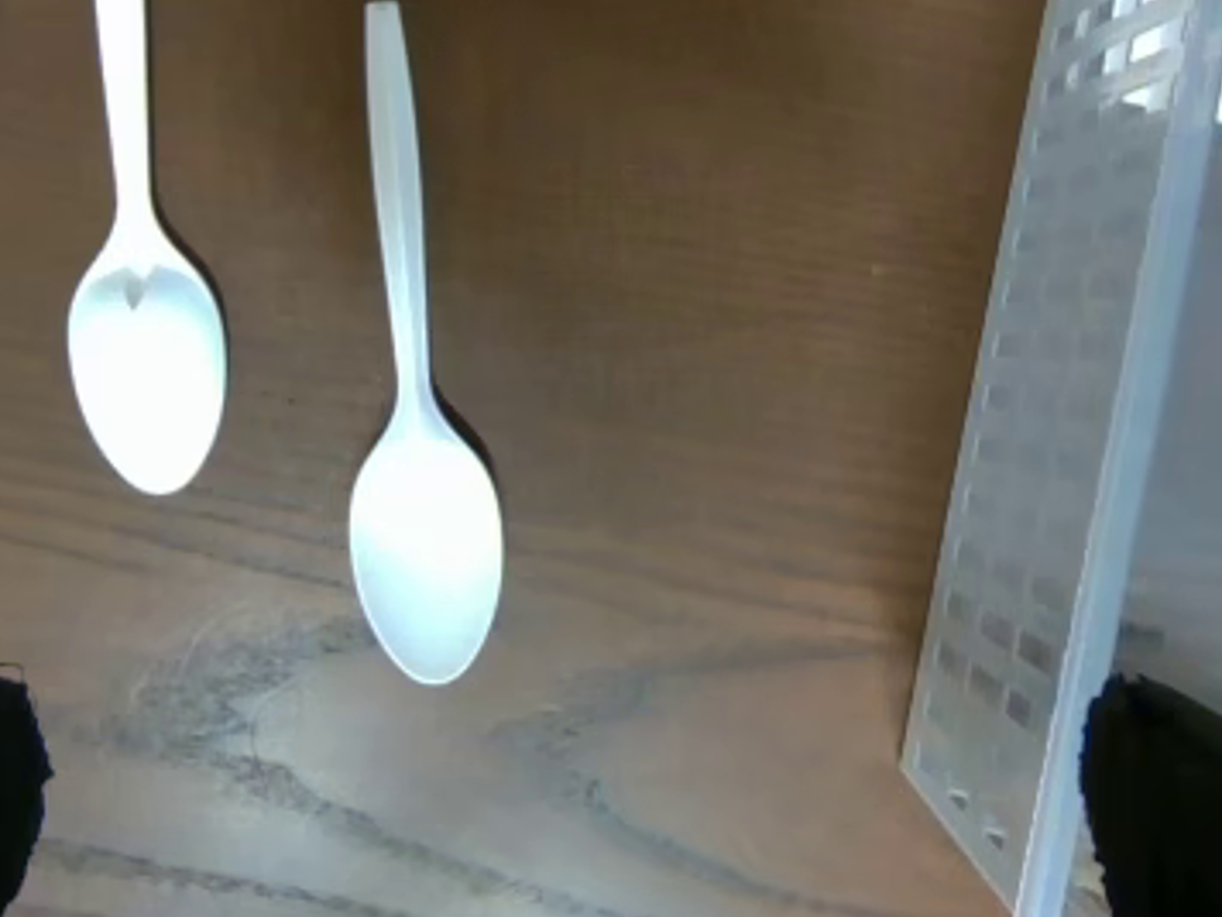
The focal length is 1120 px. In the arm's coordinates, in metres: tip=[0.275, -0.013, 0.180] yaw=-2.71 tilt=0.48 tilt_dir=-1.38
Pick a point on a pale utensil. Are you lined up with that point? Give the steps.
Pale utensil: pixel (423, 496)
Where the gripper would land: (458, 484)
Error right in the image ≈ -0.009 m
Error up in the image ≈ -0.003 m
Image right, in the arm's axes = (cos(yaw), sin(yaw)) = (cos(-2.71), sin(-2.71)) = (-0.908, -0.418)
Image up, in the arm's axes = (-sin(yaw), cos(yaw)) = (0.418, -0.908)
Move = error right * image right + error up * image up = -0.009 * (-0.908, -0.418) + (-0.003) * (0.418, -0.908) = (0.007, 0.006) m
New position = tip + move = (0.275, -0.013) + (0.007, 0.006) = (0.282, -0.007) m
Length of the move = sqrt(0.007^2 + 0.006^2) = 0.009 m
Lined up (within 0.02 m)? 0.009 < 0.02, so yes
